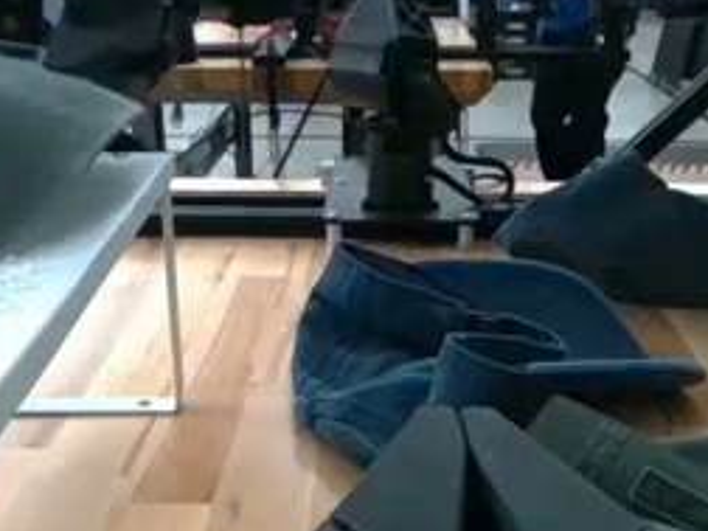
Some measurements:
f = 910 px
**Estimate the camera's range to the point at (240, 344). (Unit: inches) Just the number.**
23

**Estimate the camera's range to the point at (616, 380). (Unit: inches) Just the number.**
19

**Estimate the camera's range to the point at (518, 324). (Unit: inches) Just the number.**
21

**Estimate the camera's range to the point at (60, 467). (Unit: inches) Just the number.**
18

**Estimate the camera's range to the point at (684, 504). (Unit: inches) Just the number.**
15

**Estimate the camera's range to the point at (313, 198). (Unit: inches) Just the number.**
33

